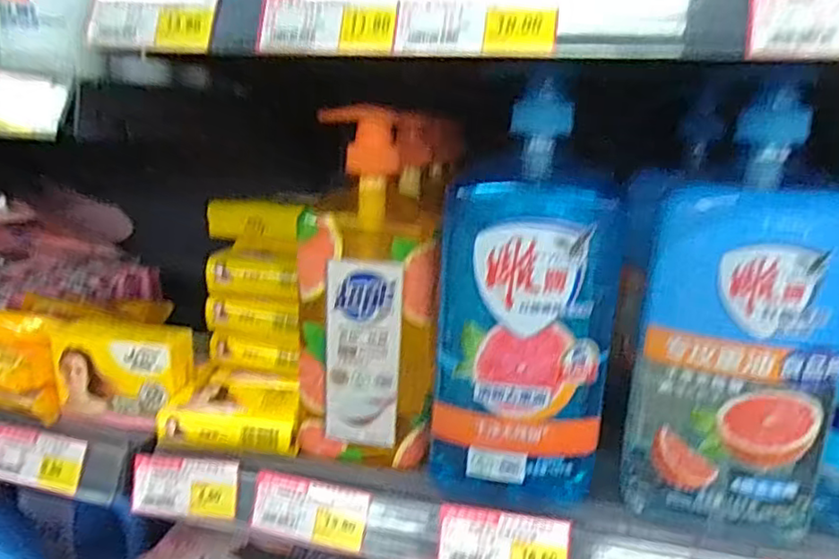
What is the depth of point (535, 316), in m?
0.358
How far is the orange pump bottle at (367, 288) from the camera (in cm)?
42.7
